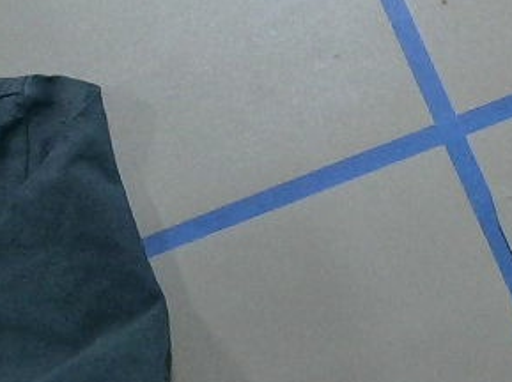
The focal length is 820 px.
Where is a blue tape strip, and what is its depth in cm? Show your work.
Position in the image: (415, 144)
Opposite edges: (146, 247), (438, 134)
Size in the image = √((438 - 146)² + (247 - 134)²) = 313 px
Actual size ≈ 13.5 cm
Depth = focal length · actual size / size in the image = 820 · 13.5 / 313 = 35.4 cm
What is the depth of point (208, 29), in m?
0.373
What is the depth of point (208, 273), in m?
0.352
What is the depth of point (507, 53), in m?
0.354
